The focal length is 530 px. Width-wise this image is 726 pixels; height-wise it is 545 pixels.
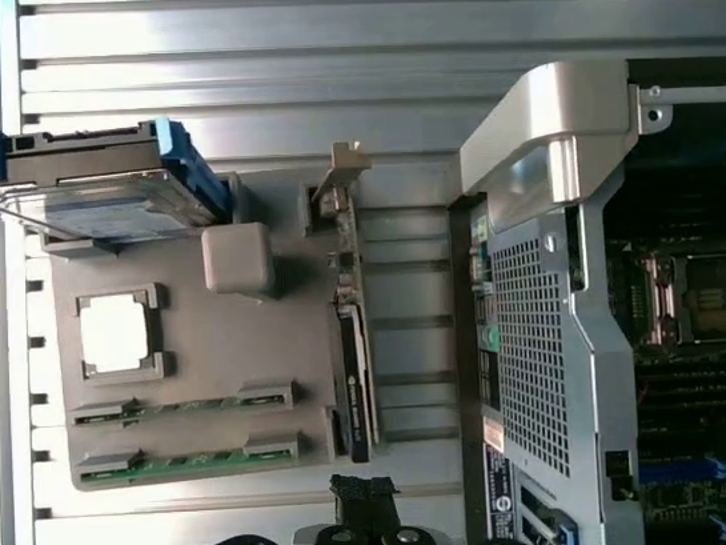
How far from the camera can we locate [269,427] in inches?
13.93

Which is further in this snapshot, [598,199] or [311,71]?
[311,71]

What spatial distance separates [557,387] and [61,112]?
0.37 metres

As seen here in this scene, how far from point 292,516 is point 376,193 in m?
0.24

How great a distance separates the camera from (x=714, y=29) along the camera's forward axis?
1.345 feet

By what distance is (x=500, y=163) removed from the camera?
262 mm

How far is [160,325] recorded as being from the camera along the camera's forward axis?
354mm

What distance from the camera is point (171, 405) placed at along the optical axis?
34.4cm

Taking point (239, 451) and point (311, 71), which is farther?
point (311, 71)

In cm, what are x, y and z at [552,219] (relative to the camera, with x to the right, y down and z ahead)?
(8.1, -2.3, 23.1)

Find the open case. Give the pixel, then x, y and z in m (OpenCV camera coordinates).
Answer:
[541,301], at (0.087, 0.015, 0.259)

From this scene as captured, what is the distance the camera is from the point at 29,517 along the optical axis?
34.5cm

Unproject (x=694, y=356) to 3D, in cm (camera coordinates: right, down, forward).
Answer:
(23.0, 5.8, 36.9)

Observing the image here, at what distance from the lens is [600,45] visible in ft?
1.32

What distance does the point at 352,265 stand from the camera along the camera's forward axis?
0.978 ft

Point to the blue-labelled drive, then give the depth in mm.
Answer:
(100,189), 229 mm

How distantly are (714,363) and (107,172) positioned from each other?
39.8cm

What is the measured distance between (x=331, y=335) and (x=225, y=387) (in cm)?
9.2

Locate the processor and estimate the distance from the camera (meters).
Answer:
(120,332), 0.339 meters

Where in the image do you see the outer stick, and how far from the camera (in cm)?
(185, 459), 33.9 cm

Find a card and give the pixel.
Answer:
[353,341]

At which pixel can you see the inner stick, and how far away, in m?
(185, 400), 0.351 m

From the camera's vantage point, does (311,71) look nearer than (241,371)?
No
